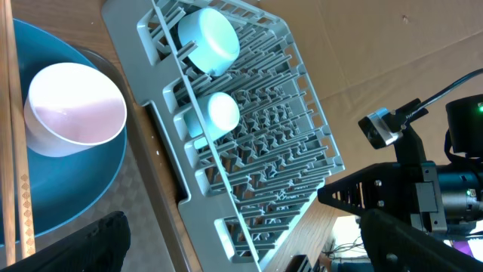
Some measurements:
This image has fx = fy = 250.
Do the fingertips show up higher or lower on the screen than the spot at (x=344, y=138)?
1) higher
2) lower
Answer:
2
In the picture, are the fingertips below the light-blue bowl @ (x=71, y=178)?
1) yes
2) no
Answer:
1
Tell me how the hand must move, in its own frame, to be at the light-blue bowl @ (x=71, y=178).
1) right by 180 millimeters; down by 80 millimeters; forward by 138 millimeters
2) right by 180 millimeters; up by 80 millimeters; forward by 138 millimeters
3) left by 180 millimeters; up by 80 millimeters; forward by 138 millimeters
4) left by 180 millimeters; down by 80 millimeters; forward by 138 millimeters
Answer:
4
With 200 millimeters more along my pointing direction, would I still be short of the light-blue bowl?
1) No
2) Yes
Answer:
1
